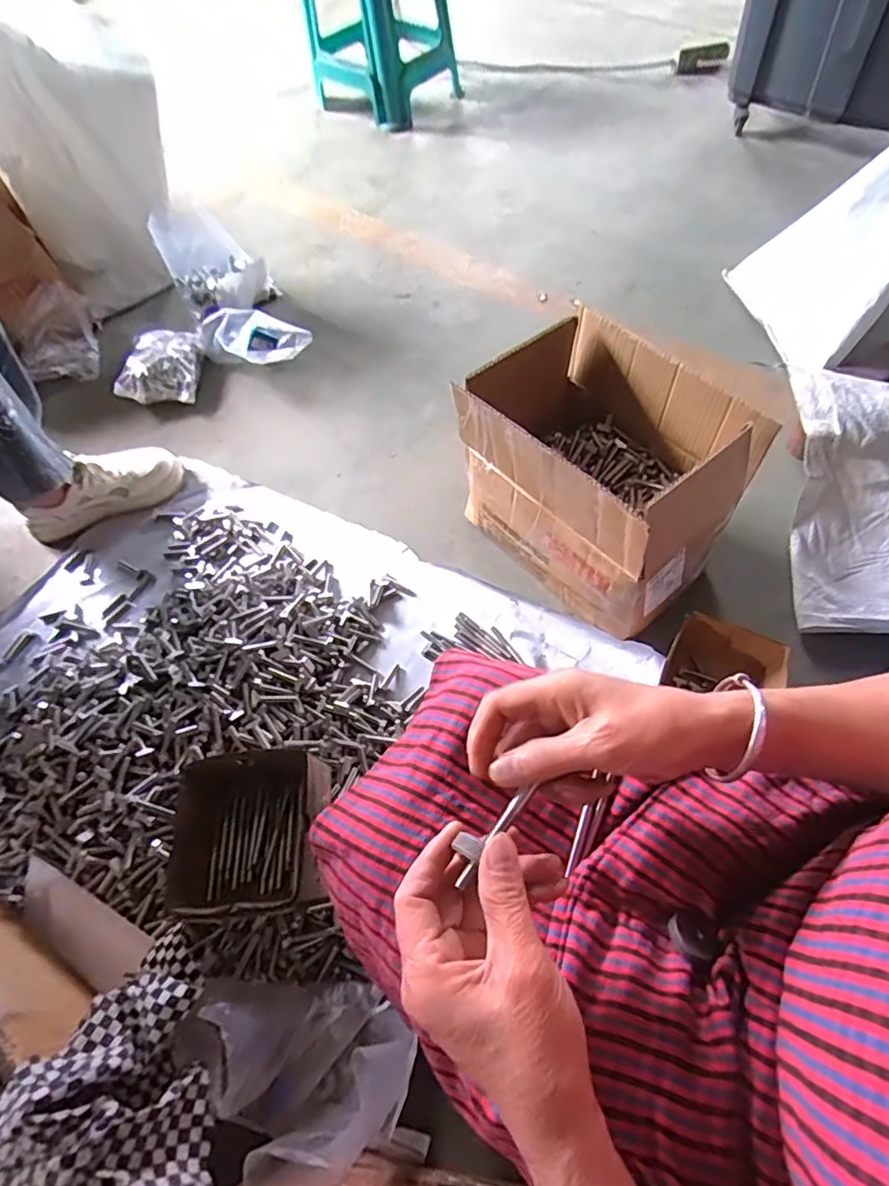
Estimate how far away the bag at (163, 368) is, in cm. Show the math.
Opposite edges: (113, 382), (199, 382)
True size ~ 17.0 cm
Size in the image = 199 - 113 = 86 px
Focal length ~ 550 px
Distance = focal length * true size / size in the image = 550 * 17.0 / 86 = 108.7 cm
